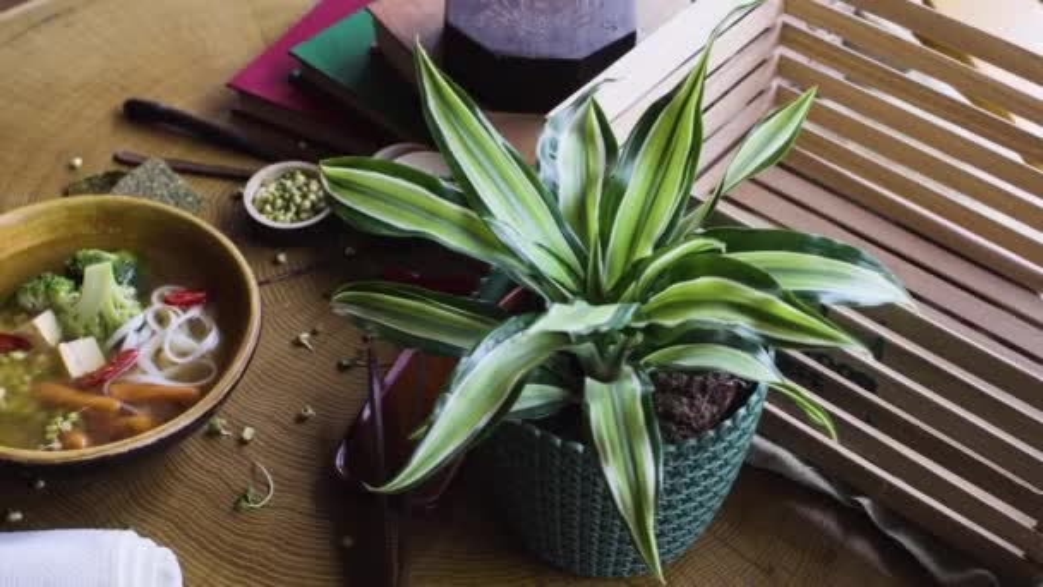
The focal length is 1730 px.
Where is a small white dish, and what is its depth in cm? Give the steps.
Pixel: (270, 177)
Endpoints: (244, 187), (331, 208)
Size in the image = √((331 - 244)² + (208 - 187)²) = 89 px
Actual size ≈ 6.4 cm
Distance = focal length × actual size / size in the image = 1730 × 6.4 / 89 = 124.4 cm
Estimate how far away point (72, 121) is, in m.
1.296
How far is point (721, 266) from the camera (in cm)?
88.5
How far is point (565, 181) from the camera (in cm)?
96.2
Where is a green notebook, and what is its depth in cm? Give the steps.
Pixel: (361, 78)
Endpoints: (316, 35), (428, 141)
Size in the image = √((428 - 316)² + (141 - 35)²) = 154 px
Actual size ≈ 11.5 cm
Distance = focal length × actual size / size in the image = 1730 × 11.5 / 154 = 129.2 cm
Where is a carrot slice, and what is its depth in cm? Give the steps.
Pixel: (153, 393)
Endpoints: (108, 390), (198, 395)
Size in the image = √((198 - 108)² + (395 - 390)²) = 90 px
Actual size ≈ 5.6 cm
Distance = focal length × actual size / size in the image = 1730 × 5.6 / 90 = 107.6 cm
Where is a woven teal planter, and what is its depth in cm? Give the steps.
Pixel: (584, 502)
Endpoints: (498, 508), (735, 478)
Size in the image = √((735 - 498)² + (508 - 478)²) = 239 px
Actual size ≈ 13.9 cm
Distance = focal length × actual size / size in the image = 1730 × 13.9 / 239 = 100.6 cm
